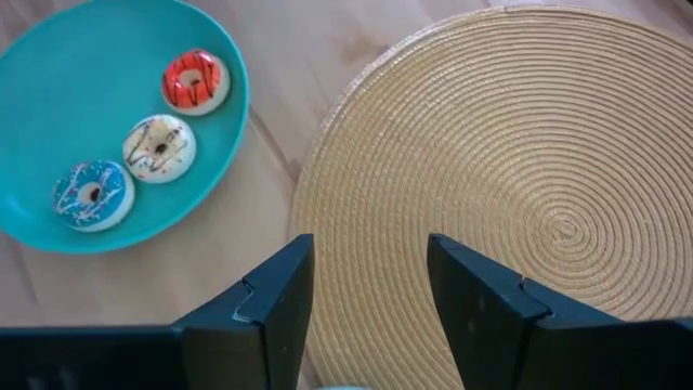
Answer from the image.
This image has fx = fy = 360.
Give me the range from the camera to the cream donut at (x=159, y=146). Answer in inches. The distance between the lens and the cream donut at (x=159, y=146) is 9.3 in.
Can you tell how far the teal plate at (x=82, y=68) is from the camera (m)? In camera coordinates, the teal plate at (x=82, y=68) has a depth of 0.273 m.
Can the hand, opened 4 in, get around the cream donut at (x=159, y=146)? Yep.
